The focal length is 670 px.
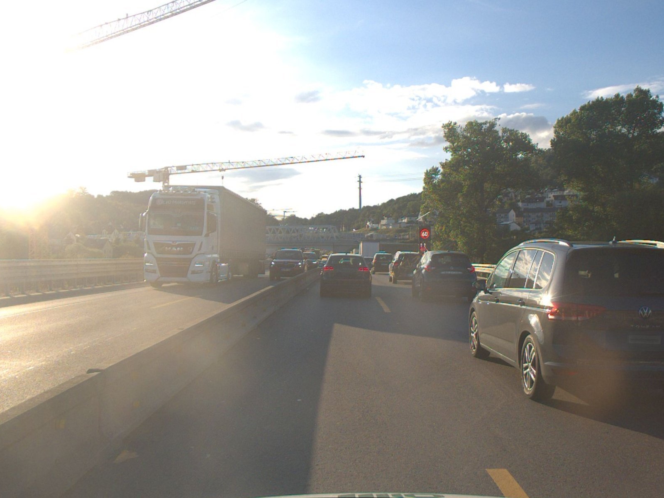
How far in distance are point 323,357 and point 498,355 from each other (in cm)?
244

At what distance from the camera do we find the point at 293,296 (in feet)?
67.1

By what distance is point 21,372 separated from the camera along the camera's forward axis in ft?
27.0

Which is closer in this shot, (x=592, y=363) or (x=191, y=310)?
(x=592, y=363)

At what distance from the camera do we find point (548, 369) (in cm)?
653

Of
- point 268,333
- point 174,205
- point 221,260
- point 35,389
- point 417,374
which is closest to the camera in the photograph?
point 35,389

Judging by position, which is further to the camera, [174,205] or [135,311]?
[174,205]

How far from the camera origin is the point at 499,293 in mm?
8610

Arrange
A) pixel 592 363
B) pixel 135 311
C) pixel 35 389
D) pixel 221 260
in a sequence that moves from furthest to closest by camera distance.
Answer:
pixel 221 260 > pixel 135 311 > pixel 35 389 > pixel 592 363

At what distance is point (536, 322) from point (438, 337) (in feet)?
19.5

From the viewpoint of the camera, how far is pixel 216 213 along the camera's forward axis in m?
27.9

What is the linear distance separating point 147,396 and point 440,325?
8930 millimetres

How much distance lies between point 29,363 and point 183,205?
18095 millimetres

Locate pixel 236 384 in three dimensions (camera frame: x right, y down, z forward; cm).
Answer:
(-106, 145, 754)

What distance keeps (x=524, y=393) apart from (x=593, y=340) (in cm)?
140

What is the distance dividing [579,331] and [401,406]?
6.00 ft

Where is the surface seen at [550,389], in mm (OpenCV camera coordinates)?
(2096, 1293, 6382)

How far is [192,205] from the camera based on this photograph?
1054 inches

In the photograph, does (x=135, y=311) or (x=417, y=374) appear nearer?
(x=417, y=374)

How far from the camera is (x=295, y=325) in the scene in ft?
44.4

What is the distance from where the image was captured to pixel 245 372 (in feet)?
27.3

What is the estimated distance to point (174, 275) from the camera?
88.7 ft

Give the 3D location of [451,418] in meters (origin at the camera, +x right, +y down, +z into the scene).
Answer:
(1.11, 1.49, 6.18)
